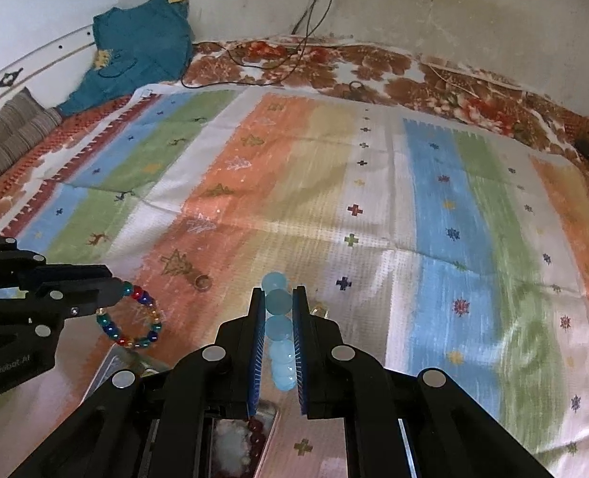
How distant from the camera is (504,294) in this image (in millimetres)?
288

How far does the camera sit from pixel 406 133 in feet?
1.712

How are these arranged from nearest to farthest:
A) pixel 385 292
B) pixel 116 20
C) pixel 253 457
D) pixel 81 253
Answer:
pixel 253 457, pixel 385 292, pixel 81 253, pixel 116 20

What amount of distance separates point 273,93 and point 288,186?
33.4cm

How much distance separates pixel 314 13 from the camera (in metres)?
0.718

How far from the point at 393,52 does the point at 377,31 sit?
9.0 centimetres

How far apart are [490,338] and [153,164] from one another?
542 mm

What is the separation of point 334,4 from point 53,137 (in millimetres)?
898

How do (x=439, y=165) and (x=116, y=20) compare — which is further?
(x=116, y=20)

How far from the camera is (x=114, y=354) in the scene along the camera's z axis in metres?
0.186

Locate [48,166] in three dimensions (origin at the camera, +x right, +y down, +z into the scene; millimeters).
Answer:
(-543, -157, 464)

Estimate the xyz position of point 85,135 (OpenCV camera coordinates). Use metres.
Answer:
(-0.502, -0.245, 0.541)

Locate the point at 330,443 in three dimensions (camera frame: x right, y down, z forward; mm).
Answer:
(30, 166, 194)

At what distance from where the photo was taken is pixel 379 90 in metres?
0.645

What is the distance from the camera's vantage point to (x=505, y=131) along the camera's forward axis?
566mm

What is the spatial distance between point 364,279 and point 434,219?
0.483 feet

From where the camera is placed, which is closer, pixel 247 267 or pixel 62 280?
pixel 62 280

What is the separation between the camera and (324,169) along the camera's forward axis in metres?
0.434

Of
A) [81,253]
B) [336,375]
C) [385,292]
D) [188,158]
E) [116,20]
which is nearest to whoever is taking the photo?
[336,375]

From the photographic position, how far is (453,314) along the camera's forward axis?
27.7 cm

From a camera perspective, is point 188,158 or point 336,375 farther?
point 188,158

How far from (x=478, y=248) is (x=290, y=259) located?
250 mm

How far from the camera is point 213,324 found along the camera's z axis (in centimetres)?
27.5
